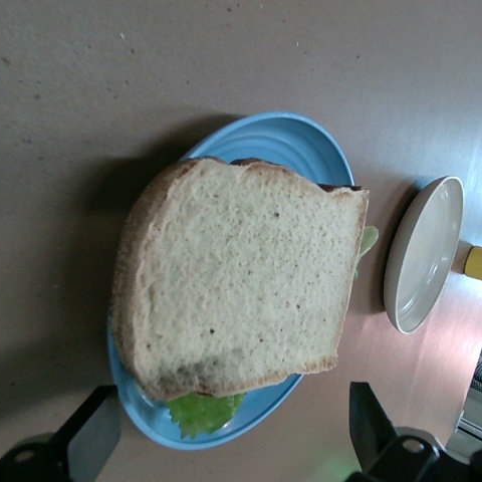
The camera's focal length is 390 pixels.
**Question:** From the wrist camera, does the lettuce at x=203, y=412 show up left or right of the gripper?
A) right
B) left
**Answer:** B)

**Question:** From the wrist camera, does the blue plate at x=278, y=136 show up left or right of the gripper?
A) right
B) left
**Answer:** A)

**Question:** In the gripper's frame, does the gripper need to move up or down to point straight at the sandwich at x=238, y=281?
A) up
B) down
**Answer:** A)

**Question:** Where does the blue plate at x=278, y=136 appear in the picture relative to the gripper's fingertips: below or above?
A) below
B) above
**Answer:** B)

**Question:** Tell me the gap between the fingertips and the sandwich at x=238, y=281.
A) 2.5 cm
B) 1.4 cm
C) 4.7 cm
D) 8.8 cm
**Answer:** C)

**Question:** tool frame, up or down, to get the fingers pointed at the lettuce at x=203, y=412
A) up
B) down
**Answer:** B)

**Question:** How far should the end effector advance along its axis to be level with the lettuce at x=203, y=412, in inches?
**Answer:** 0.8 in

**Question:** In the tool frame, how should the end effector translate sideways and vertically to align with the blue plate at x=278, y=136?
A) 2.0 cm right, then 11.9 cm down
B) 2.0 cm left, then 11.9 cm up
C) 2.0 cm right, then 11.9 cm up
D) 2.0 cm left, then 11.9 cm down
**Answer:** C)

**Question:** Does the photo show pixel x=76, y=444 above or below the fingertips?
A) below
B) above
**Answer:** A)

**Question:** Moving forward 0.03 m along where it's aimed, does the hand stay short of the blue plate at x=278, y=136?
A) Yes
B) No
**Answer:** A)

